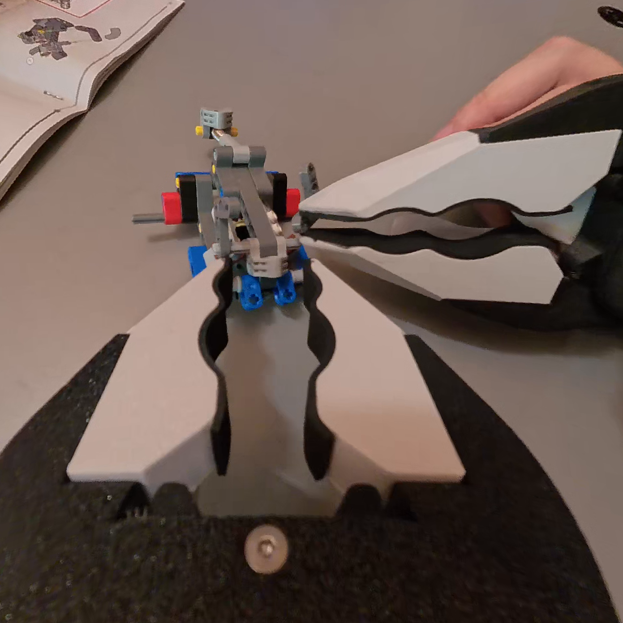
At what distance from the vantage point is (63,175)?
18.0cm

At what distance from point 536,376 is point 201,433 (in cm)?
18.6

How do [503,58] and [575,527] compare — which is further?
[503,58]

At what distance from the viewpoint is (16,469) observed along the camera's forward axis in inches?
2.30

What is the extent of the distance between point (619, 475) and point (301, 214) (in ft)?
0.619

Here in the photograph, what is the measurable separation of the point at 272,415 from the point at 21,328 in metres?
0.118

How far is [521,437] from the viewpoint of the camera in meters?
0.183

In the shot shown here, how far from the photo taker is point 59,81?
0.639ft

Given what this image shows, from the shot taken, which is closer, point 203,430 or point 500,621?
point 500,621

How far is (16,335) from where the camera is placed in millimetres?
145

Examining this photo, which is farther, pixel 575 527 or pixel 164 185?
pixel 164 185

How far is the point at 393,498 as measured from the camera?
67mm

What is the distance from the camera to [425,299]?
20.2 centimetres

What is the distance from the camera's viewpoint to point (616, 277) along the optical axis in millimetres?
146

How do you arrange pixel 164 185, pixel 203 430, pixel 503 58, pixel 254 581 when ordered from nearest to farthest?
pixel 254 581
pixel 203 430
pixel 164 185
pixel 503 58

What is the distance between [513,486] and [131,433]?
6.9 cm

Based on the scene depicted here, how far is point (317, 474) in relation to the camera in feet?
0.260

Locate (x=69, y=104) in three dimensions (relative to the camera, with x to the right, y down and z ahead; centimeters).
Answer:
(-14.6, -12.4, 19.6)

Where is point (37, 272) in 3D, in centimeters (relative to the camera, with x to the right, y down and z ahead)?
(-13.2, -1.9, 15.7)

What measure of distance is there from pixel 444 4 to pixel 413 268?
0.326 m

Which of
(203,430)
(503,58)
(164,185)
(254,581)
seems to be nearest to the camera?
(254,581)

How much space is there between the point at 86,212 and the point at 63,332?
6.6 centimetres

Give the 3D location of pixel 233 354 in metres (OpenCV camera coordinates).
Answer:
(-0.038, 0.020, 0.166)
